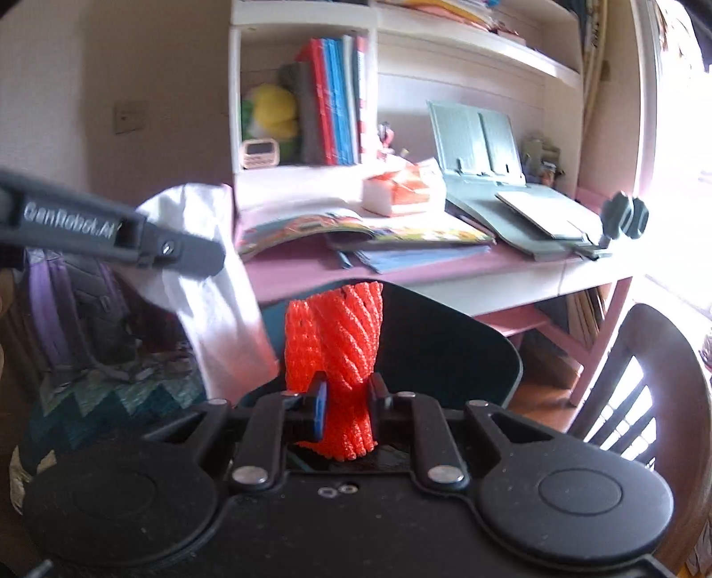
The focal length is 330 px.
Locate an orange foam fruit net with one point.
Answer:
[338,351]

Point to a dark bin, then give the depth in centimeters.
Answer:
(450, 347), 34.1 centimeters

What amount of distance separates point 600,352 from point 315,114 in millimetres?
1206

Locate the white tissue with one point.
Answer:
(218,322)

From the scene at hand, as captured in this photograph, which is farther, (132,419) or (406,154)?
(406,154)

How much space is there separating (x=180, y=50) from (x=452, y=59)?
2.572 ft

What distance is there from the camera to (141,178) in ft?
2.350

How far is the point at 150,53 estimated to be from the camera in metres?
0.567

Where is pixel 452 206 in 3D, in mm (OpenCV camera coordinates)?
(219, -199, 653)

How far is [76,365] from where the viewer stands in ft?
2.120

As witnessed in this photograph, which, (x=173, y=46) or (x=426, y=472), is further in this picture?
(x=173, y=46)

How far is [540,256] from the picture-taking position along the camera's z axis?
478 mm

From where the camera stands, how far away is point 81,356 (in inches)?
24.66

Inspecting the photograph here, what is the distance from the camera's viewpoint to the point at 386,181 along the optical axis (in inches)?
20.98

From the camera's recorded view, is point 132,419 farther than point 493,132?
No

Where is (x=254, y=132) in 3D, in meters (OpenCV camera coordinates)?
(-0.201, -0.363, 0.629)

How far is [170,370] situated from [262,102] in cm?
67.9

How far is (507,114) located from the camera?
0.838 m

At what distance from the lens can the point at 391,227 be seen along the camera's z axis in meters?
0.492

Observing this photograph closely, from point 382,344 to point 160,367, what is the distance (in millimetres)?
651
